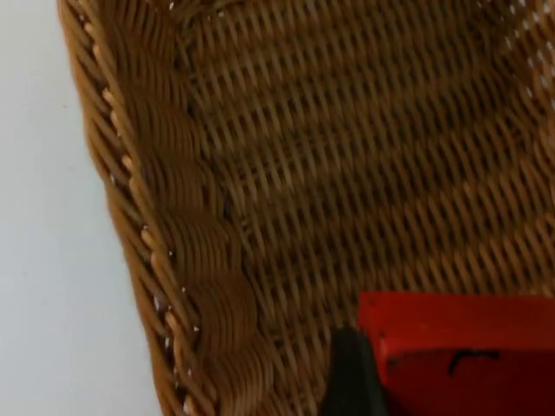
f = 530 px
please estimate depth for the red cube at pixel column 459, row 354 3.5in.
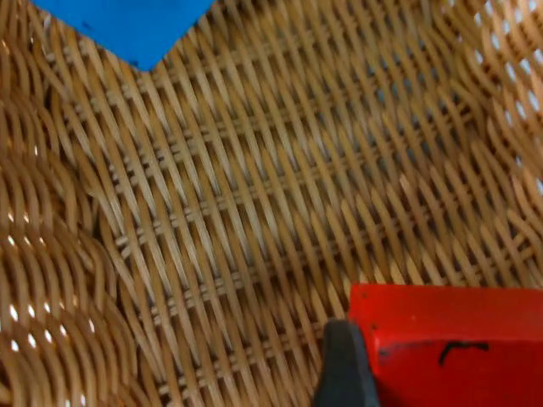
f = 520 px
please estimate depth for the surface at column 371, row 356 3.8in.
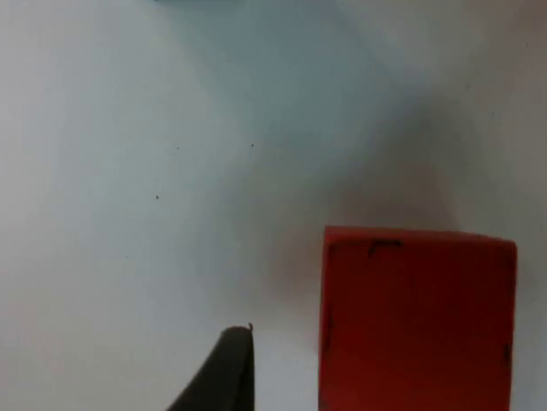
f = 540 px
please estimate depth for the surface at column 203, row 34 7.7in.
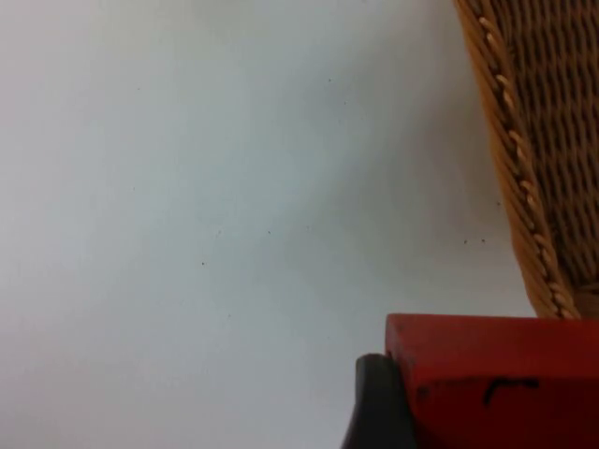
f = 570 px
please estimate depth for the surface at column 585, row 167 11.6in.
